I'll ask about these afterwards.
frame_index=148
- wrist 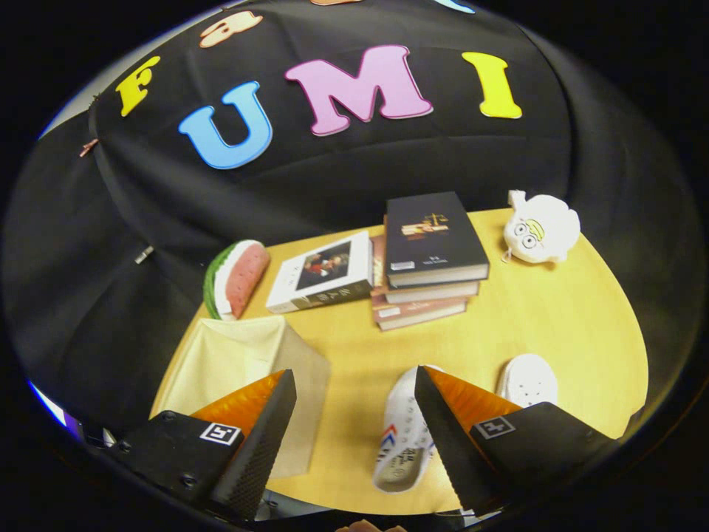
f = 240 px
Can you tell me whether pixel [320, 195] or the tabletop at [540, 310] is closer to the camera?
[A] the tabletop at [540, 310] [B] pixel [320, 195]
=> A
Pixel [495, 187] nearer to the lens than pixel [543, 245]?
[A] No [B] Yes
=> A
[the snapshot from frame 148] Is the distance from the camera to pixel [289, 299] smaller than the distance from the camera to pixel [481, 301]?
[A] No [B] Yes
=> A
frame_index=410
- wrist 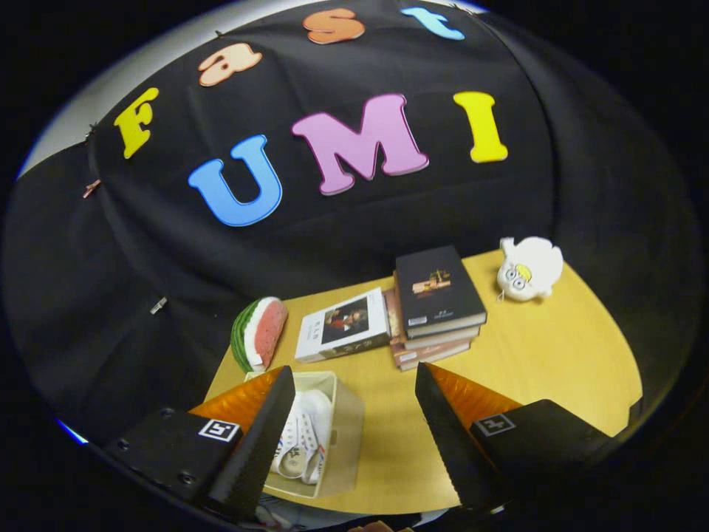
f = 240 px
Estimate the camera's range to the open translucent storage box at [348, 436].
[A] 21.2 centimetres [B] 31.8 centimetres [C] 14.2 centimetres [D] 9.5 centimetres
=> B
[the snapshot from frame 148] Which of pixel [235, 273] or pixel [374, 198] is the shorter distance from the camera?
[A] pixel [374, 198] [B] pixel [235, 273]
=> B
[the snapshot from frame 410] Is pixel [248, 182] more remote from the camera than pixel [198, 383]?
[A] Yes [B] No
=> B
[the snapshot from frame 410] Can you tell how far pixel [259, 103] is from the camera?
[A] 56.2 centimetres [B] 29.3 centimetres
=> A
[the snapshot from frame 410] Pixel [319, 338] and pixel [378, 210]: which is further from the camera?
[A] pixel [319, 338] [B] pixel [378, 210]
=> B
